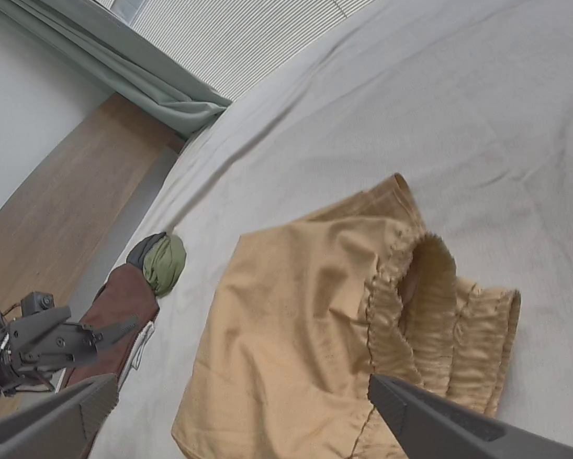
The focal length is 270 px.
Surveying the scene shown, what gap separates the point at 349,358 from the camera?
165mm

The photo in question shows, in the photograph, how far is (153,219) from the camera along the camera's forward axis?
83.5cm

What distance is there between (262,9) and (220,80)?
1.233 ft

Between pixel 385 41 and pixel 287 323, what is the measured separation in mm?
563

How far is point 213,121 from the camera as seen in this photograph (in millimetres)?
1172

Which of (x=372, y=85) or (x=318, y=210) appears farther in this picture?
(x=372, y=85)

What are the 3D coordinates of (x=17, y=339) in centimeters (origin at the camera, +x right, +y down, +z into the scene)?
(-23.3, 9.7, 15.4)

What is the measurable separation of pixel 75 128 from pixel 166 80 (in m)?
0.464

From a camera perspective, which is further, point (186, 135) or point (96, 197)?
point (186, 135)

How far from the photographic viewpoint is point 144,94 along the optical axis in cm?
108.7

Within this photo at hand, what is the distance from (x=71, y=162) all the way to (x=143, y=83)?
0.492 metres

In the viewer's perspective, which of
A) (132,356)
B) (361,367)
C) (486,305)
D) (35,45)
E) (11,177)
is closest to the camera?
(486,305)

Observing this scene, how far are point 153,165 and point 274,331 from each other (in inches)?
47.67

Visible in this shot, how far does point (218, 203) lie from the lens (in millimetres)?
534

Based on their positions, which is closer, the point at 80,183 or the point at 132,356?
the point at 132,356

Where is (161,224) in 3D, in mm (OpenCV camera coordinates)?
(-358, -17, 727)

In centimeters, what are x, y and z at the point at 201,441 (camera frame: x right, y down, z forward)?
(-5.7, 15.3, 15.6)

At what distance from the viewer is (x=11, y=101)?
2.423ft

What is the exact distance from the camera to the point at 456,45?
0.313 m

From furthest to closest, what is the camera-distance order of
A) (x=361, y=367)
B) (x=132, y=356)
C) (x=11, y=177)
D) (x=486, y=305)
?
1. (x=11, y=177)
2. (x=132, y=356)
3. (x=361, y=367)
4. (x=486, y=305)

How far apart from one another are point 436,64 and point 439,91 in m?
0.074

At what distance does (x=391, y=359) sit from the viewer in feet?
0.447

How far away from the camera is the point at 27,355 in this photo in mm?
162
